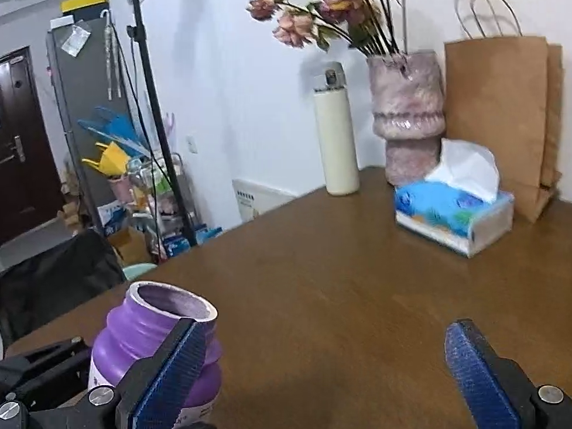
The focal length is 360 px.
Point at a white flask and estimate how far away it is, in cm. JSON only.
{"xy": [336, 129], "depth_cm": 60.0}
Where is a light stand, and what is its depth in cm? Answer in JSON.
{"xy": [143, 59], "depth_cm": 76.1}
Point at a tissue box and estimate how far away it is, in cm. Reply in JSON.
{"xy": [454, 212], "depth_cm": 40.8}
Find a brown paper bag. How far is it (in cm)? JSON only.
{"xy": [500, 112], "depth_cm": 46.6}
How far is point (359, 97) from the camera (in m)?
0.756
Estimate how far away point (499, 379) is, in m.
0.078
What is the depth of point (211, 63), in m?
1.199
